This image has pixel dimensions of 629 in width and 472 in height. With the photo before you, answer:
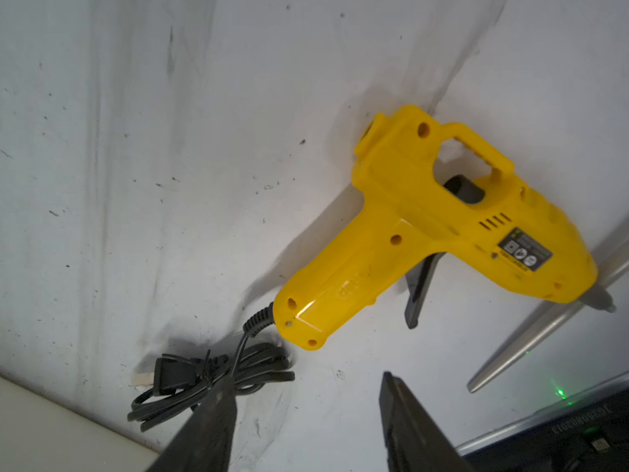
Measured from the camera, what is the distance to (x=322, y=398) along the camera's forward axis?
0.19 metres

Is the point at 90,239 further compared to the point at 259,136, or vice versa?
the point at 90,239

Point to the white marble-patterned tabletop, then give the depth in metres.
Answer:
(94, 157), 0.132 metres

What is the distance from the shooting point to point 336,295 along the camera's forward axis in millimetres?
122

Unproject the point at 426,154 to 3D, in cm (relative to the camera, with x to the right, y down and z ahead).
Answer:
(3.7, -2.5, 9.3)

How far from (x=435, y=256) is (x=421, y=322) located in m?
0.05

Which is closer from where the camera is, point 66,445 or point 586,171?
point 586,171

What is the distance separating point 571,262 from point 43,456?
1.049 feet

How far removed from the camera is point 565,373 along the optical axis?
6.41 inches

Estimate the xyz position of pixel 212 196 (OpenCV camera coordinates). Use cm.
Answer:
(-5.0, -1.8, 13.6)

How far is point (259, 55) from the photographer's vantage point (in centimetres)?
11.0

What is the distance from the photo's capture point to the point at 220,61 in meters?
0.11

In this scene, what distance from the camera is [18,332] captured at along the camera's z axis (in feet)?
0.61

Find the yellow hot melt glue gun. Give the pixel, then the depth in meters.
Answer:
(432, 225), 0.102 meters

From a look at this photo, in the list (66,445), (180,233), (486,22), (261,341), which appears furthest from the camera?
(66,445)

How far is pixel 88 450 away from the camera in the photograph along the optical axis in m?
0.20

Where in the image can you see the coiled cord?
[251,369]

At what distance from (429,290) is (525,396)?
0.10 metres

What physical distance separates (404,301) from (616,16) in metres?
0.13

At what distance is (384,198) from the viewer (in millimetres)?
102
